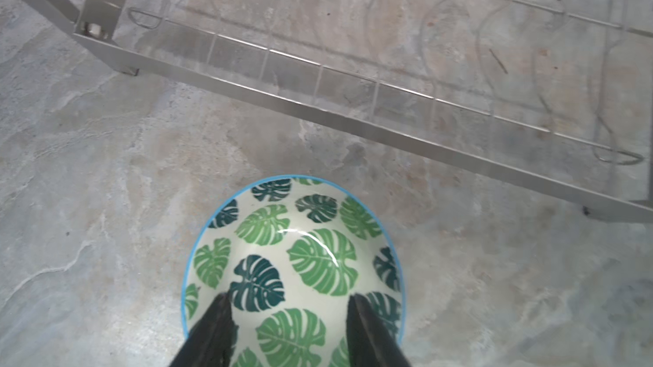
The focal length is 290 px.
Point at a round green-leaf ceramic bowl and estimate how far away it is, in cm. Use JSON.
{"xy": [293, 246], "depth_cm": 21.2}
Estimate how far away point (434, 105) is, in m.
0.235
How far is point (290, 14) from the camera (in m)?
0.251
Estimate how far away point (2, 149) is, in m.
0.233
